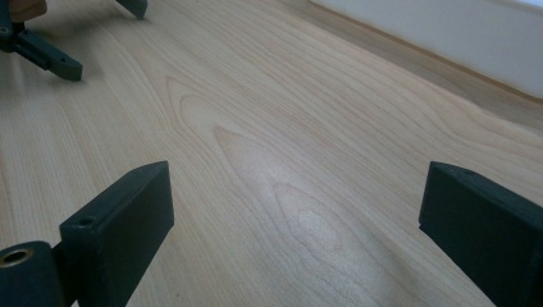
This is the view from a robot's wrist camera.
**Tell me the distance from the viewpoint to point [505, 186].**
Estimated at 5.2 inches.

**Tell me the distance from the viewpoint to point [450, 227].**
Estimated at 3.3 inches.

**Tell me the distance from the viewpoint to point [250, 242].**
Estimated at 5.1 inches.

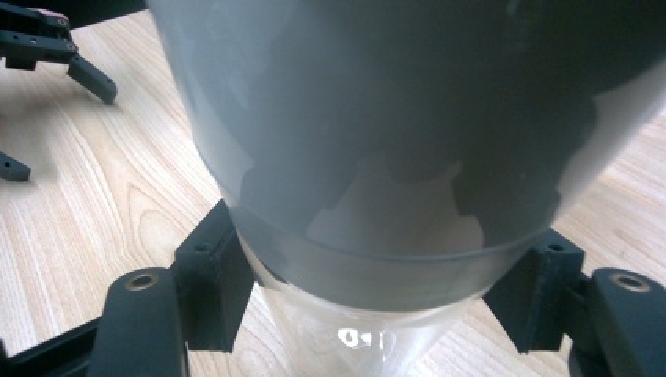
**Tell me the distance from the viewpoint to point [200, 165].**
Estimated at 10.2 inches.

**Tell me the distance from the viewpoint to point [473, 313].**
Estimated at 7.5 inches.

**Tell me the distance from the viewpoint to point [476, 321].**
Estimated at 7.4 inches.

